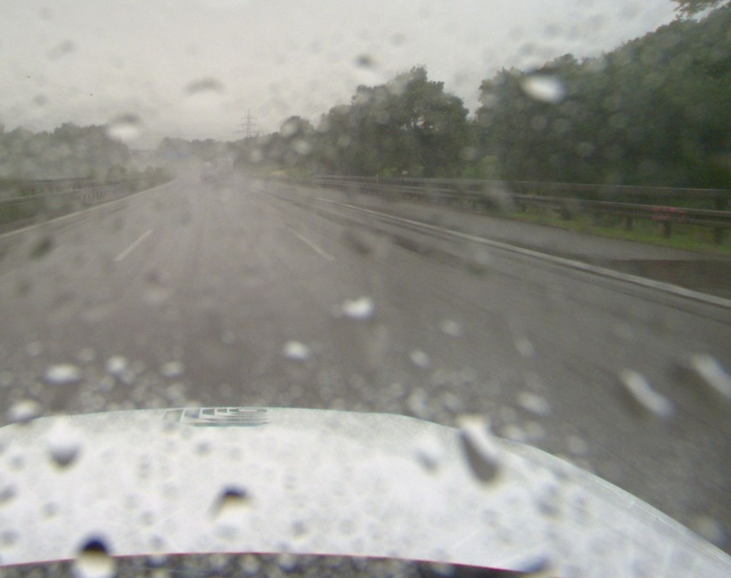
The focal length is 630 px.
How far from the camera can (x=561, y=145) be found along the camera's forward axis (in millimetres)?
61298

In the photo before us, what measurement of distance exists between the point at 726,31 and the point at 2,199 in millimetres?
28853

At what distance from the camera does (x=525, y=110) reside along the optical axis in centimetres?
6161

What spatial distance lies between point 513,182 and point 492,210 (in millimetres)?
1209

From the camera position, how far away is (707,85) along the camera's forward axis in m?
66.4

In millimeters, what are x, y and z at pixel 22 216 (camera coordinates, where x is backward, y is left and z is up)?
(-18769, 11143, 2161)

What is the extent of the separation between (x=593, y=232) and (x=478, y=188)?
9.35 meters

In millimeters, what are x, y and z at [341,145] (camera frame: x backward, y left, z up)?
(-62481, 2571, 14032)

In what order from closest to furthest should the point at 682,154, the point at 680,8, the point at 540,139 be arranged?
the point at 680,8 → the point at 540,139 → the point at 682,154

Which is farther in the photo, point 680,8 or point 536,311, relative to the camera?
point 680,8

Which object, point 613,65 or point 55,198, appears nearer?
point 55,198

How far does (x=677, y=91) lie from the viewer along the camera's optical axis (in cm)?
6602

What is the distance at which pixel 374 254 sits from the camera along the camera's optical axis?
12201mm

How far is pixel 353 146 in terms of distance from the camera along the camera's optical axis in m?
63.1

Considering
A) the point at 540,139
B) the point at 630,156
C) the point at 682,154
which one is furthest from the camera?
the point at 682,154

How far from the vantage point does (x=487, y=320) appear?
7.20 meters

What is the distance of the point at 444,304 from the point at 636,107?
64.1 meters

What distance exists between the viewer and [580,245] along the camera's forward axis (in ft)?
48.7

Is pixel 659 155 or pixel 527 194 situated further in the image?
pixel 659 155

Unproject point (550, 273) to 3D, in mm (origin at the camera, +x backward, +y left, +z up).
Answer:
(-10583, -2600, 350)

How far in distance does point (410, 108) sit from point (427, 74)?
4047 millimetres

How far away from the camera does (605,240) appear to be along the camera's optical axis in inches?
611

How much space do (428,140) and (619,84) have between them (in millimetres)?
21606
